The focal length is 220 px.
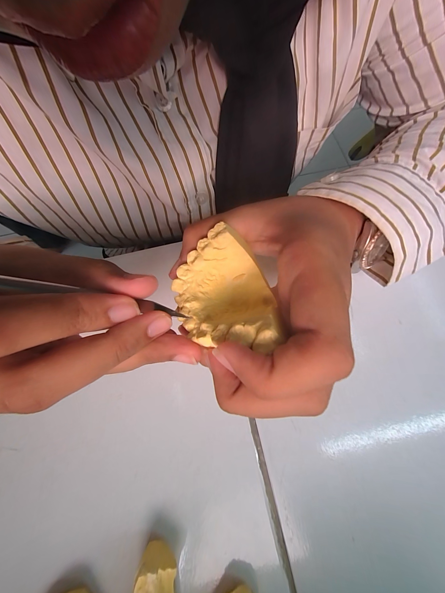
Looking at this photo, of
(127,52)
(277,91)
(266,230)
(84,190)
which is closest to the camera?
(127,52)

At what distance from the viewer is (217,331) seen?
0.285 ft

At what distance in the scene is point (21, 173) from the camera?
0.151 metres

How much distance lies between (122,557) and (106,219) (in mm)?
254

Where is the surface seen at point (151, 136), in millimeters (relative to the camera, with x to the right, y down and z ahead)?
(-50, -113, 157)

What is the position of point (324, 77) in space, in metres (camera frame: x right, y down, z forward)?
(0.074, -0.158, 0.161)

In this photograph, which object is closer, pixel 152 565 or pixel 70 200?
pixel 152 565

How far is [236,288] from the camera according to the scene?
11.1 centimetres

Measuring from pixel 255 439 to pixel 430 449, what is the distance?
369 mm

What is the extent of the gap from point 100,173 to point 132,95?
5.7cm

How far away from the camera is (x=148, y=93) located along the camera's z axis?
0.497ft

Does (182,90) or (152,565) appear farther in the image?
(182,90)

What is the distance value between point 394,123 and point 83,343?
0.302m

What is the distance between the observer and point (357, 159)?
702mm

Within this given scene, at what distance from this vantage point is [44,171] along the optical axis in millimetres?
156

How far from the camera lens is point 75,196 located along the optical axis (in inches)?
6.93

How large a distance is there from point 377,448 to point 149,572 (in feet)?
1.429

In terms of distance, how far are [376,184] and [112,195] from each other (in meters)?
0.191

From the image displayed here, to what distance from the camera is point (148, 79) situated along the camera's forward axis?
0.437 ft

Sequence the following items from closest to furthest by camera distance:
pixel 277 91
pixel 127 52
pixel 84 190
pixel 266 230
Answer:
pixel 127 52 < pixel 266 230 < pixel 277 91 < pixel 84 190

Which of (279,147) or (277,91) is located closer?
(277,91)

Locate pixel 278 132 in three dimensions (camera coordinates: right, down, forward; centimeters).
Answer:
(4.4, -12.9, 17.5)

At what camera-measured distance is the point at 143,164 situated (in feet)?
0.507
